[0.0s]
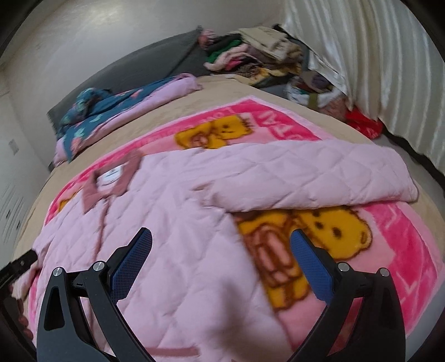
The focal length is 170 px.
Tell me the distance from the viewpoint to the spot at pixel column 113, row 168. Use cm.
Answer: 46.6 centimeters
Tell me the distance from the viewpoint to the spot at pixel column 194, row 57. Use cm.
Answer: 151.0 centimeters
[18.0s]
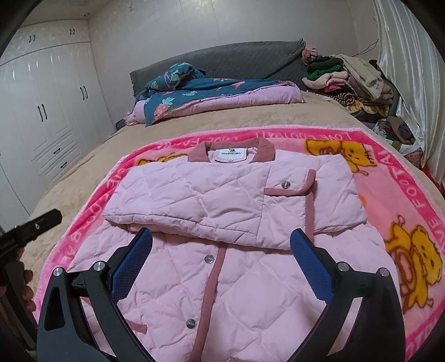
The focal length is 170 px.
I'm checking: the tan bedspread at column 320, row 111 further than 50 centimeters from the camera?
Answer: yes
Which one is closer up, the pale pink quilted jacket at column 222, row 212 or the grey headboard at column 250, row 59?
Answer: the pale pink quilted jacket
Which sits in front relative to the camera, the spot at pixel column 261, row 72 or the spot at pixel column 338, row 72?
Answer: the spot at pixel column 338, row 72
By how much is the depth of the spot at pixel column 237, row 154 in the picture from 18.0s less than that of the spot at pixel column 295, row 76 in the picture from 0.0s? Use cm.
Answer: 84.0 centimeters
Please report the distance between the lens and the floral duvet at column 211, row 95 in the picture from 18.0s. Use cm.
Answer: 114.5 centimeters
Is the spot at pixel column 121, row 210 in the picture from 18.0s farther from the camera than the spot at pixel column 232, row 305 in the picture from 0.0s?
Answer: yes
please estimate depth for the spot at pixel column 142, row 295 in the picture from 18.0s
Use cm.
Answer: 17.8 centimeters
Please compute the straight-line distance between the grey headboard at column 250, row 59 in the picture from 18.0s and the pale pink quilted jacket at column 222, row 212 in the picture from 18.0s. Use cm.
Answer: 191.0 centimeters
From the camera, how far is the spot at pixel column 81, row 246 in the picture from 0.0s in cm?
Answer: 26.3 centimeters
